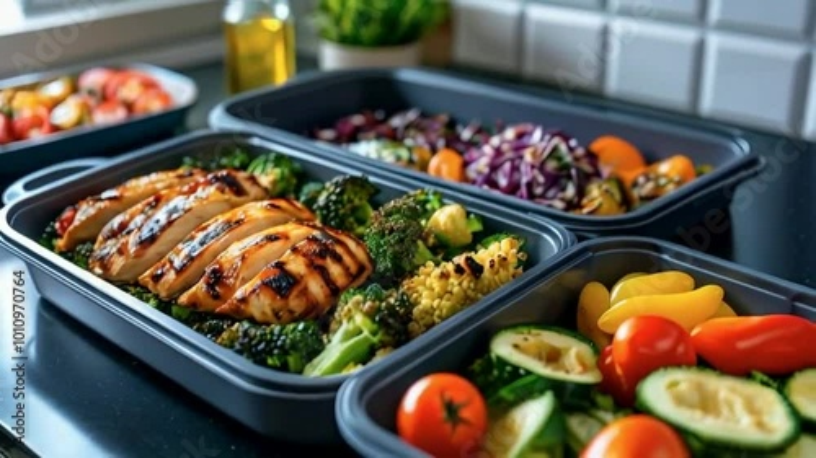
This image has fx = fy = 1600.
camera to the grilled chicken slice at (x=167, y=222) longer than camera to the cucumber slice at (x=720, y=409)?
Yes
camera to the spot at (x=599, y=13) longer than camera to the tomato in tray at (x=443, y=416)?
Yes
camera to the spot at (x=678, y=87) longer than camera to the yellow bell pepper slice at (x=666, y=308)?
Yes
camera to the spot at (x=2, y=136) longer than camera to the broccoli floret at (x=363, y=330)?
Yes
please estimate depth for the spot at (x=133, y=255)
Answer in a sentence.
The spot at (x=133, y=255) has a depth from the camera of 82.6 centimeters.
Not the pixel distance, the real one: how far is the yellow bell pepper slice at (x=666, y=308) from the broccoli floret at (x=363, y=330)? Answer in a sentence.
The distance from the yellow bell pepper slice at (x=666, y=308) to the broccoli floret at (x=363, y=330) is 14.3 centimeters.
